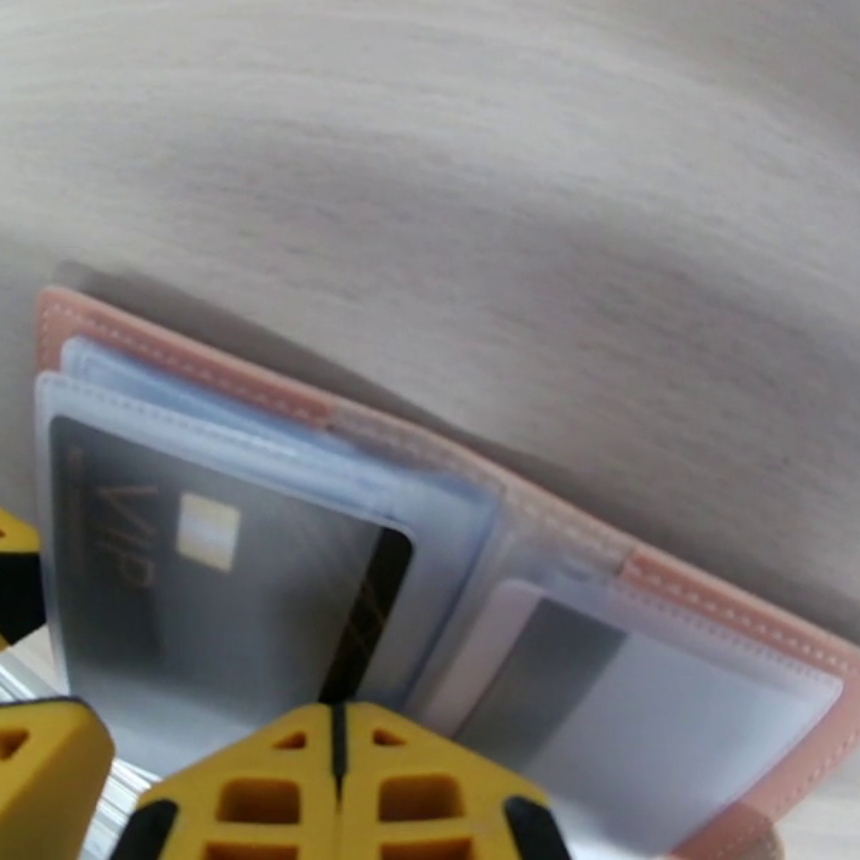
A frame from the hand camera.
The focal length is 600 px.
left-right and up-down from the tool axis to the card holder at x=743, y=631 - Right: 52 mm / up: 32 mm
